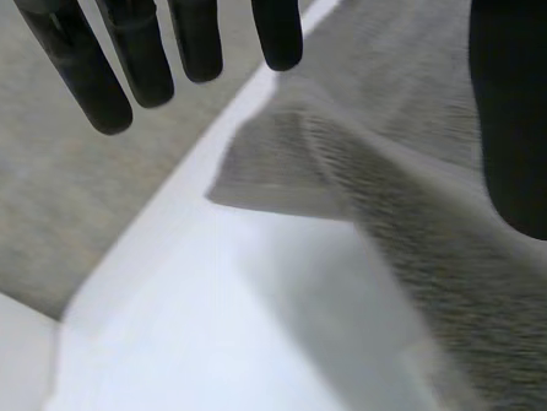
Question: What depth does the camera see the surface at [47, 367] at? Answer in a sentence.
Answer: In camera coordinates, the surface at [47, 367] has a depth of 0.485 m.

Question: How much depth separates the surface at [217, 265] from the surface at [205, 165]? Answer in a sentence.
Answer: The distance from the camera to the surface at [205, 165] exceeds that to the surface at [217, 265] by 0.164 m.

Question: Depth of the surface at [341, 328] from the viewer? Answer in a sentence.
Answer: The range from the camera to the surface at [341, 328] is 0.209 m.

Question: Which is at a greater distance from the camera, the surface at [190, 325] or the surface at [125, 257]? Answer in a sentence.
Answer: Between the surface at [190, 325] and the surface at [125, 257], the object deeper in the scene is the surface at [125, 257].

